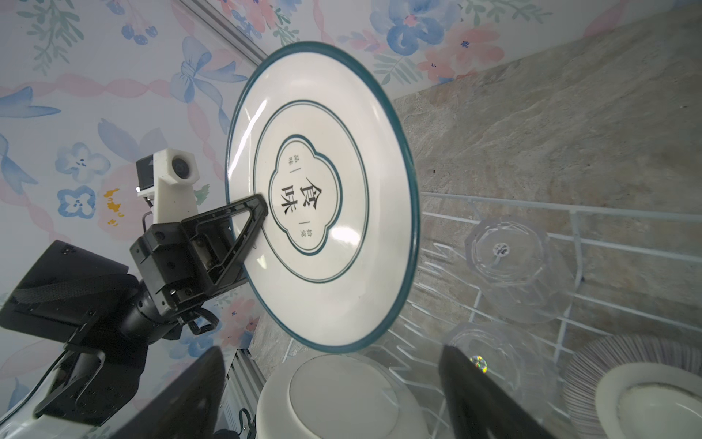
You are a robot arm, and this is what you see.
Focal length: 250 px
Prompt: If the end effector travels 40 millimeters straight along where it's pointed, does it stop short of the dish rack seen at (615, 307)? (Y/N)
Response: Y

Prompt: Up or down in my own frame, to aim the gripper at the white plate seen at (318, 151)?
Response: up

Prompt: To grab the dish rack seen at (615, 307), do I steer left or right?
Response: right

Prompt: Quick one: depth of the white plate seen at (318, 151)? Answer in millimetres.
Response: ~151 millimeters

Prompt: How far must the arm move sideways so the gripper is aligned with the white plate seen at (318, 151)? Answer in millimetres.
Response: left 7 millimeters

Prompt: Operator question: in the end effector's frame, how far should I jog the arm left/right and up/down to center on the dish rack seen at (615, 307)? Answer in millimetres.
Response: right 259 millimeters and down 79 millimeters

